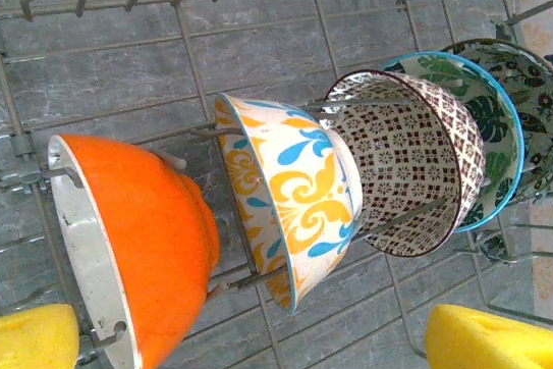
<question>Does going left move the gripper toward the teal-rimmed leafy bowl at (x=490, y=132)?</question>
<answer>no</answer>
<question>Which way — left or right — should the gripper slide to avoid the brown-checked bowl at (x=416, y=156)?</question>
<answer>left</answer>
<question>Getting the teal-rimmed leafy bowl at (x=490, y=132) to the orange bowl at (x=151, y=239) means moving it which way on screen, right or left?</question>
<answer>left</answer>
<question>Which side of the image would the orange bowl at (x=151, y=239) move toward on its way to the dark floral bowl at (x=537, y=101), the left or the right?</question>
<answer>right</answer>
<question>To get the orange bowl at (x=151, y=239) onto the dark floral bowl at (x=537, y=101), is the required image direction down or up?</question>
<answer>up</answer>
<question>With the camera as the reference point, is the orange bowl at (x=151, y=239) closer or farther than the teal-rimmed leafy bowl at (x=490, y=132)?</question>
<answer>closer</answer>
